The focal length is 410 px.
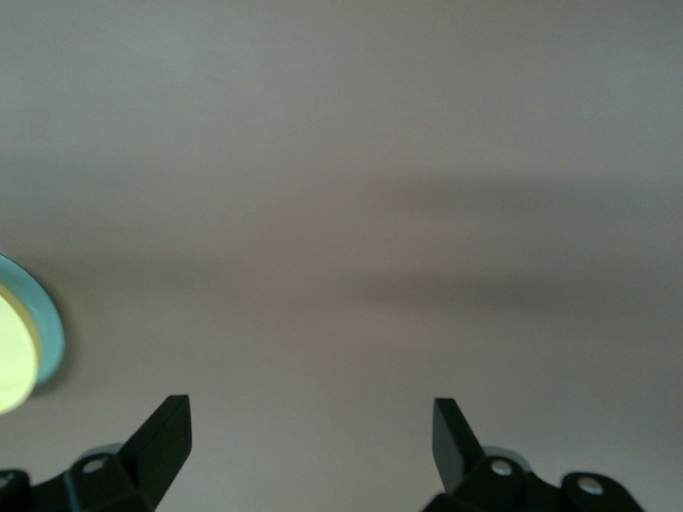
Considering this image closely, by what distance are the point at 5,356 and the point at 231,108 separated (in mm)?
345

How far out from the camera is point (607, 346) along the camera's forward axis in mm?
425

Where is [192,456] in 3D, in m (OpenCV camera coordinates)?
(-0.187, 0.245, 0.506)

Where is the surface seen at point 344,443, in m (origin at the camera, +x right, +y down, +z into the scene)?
(0.000, 0.220, 0.487)

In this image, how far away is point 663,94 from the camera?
1.132 ft

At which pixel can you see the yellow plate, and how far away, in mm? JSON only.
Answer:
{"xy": [12, 363], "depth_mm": 423}

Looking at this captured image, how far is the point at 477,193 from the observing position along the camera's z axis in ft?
1.25

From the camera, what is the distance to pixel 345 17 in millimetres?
342

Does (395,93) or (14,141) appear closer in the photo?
(395,93)

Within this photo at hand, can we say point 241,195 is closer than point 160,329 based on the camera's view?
Yes

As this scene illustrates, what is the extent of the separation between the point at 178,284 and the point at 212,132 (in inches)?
6.33

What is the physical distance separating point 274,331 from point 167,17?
309mm

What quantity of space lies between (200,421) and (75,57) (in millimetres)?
400

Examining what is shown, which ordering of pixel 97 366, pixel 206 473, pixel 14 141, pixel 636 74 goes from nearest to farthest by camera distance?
pixel 636 74
pixel 14 141
pixel 97 366
pixel 206 473

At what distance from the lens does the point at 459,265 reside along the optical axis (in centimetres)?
40.4

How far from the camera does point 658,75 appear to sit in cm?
34.1

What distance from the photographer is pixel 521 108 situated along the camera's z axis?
0.35m

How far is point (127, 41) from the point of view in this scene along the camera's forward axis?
35.7 cm
